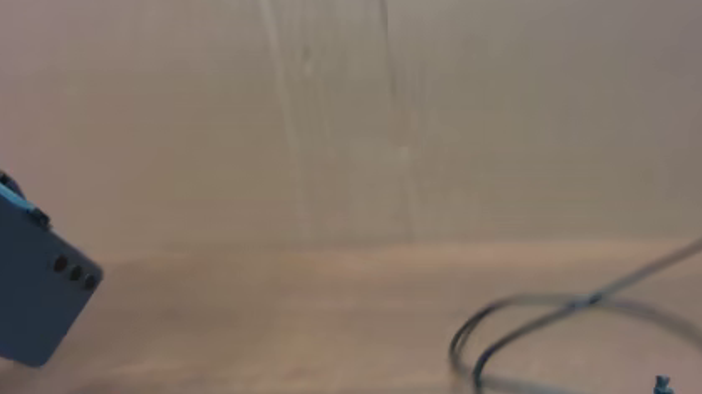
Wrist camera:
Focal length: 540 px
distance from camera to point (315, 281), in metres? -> 0.600 metres
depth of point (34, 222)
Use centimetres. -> 32.3 centimetres
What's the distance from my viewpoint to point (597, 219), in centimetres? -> 57.6 centimetres
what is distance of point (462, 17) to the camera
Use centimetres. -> 56.0 centimetres
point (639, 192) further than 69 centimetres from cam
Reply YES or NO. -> NO
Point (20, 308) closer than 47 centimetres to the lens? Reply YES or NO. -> YES
